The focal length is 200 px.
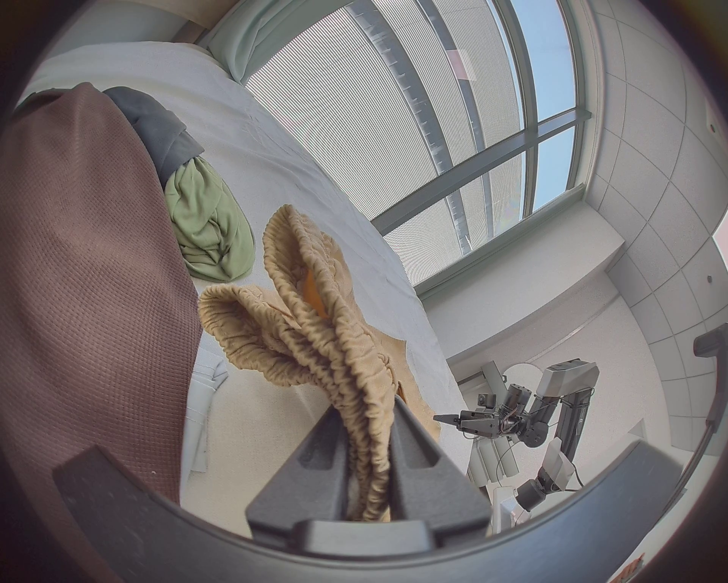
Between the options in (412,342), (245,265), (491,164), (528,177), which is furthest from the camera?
(528,177)

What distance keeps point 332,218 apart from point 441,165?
3.988 ft

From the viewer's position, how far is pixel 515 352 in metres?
2.117

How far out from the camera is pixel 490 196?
1.549 m

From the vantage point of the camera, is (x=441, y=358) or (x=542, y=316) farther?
(x=542, y=316)

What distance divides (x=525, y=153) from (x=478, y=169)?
689 millimetres

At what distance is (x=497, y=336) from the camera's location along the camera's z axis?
6.222 feet

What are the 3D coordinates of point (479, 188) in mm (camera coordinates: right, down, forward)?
(1008, -902, 1442)

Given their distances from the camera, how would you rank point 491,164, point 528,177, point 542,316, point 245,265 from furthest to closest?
1. point 542,316
2. point 528,177
3. point 491,164
4. point 245,265

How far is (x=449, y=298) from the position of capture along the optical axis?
7.044 ft

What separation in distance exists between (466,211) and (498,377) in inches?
73.32

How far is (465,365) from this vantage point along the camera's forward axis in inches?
92.48

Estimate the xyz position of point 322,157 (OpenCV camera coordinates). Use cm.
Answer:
(-24.3, -79.4, 101.4)

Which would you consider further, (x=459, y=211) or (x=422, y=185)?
(x=459, y=211)

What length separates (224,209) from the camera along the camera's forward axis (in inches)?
6.36

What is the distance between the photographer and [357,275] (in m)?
0.510

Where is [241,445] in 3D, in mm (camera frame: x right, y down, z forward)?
(-92, 116, 109)

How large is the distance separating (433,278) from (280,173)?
1.998 metres

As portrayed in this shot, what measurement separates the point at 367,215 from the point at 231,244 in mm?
1461

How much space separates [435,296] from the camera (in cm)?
223.4

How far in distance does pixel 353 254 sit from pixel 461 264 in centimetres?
183.5

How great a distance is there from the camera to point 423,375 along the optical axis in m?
0.551
